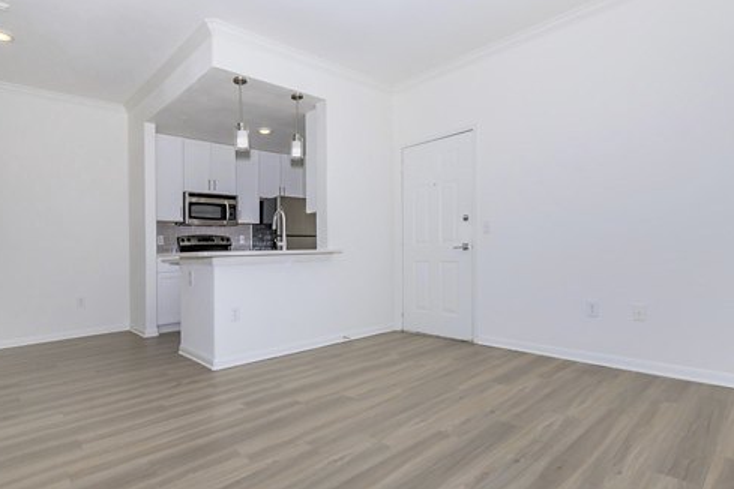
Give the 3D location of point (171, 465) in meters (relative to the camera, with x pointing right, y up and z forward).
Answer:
(-0.88, -1.01, 1.88)

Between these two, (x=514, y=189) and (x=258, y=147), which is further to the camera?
(x=258, y=147)

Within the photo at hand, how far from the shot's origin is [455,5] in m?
3.31

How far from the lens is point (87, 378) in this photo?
3278 mm

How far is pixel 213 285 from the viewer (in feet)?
11.4

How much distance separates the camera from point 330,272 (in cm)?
432

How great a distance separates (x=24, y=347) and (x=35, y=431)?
278cm

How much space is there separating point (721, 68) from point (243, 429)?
149 inches

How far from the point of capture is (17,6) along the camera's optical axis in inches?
128

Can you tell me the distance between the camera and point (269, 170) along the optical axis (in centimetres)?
662

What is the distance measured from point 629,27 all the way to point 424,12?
61.7 inches

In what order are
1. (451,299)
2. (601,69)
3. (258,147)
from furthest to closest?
(258,147)
(451,299)
(601,69)

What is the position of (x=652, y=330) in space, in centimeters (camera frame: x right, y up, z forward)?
(212, -64, 299)

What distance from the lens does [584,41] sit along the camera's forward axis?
3.40 meters

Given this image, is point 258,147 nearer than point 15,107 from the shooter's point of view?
No

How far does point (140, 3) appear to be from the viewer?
323 cm

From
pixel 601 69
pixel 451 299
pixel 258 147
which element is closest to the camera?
pixel 601 69

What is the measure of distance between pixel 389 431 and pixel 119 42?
394 cm

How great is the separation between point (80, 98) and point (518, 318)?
5443 millimetres

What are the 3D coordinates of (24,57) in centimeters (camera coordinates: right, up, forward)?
(-315, 172, 403)

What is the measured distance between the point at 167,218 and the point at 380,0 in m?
3.82

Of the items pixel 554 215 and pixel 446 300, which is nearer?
pixel 554 215

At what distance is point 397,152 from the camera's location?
4.95m
